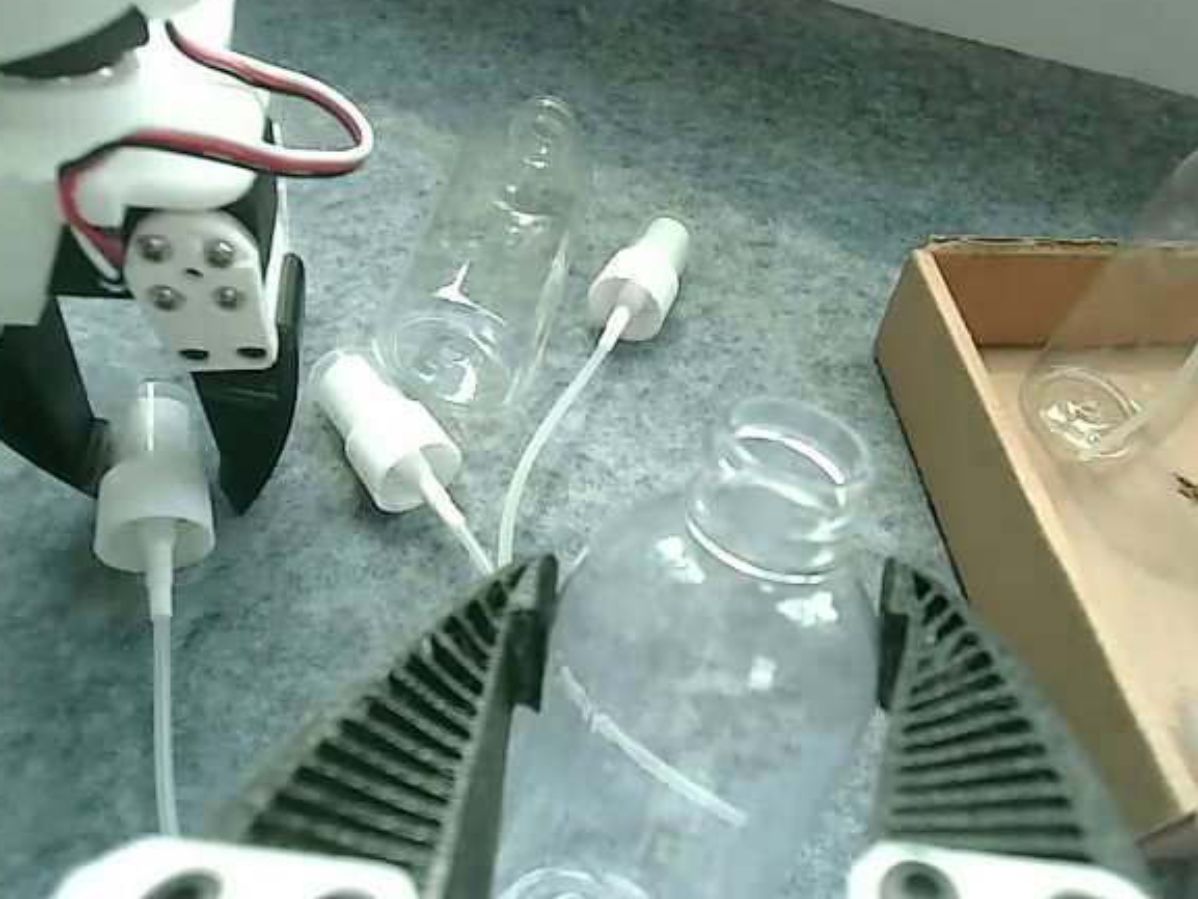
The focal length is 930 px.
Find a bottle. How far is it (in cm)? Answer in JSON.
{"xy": [466, 318], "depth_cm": 27.3}
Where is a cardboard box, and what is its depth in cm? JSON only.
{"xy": [1140, 586], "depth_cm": 24.9}
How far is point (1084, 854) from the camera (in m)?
0.077
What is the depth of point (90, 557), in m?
0.210
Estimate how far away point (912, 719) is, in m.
0.098
